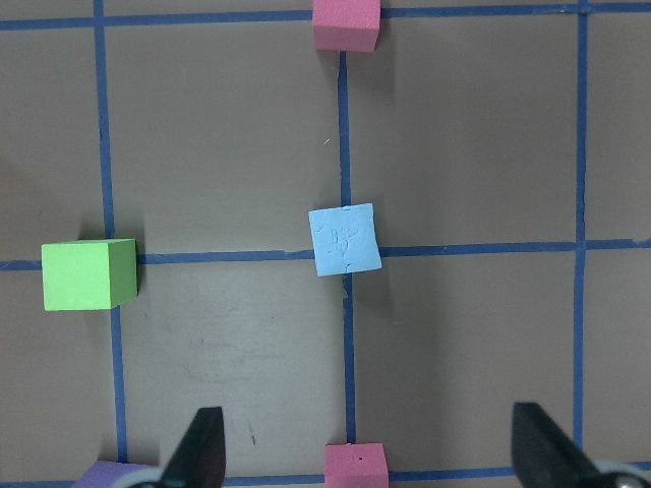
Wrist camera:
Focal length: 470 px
The distance between the lens and the point at (463, 175) is 47.9 centimeters.
Along the camera's viewing axis, the point at (222, 98) is 47.1 centimeters out.
From the viewpoint of this photo, the point at (607, 434) is 49.7 centimeters away.
